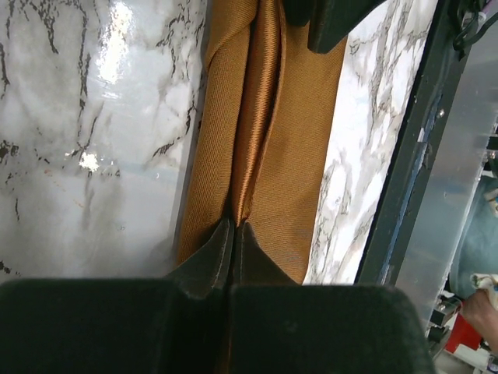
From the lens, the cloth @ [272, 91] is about fourteen centimetres away.
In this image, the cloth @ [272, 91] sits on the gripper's right.
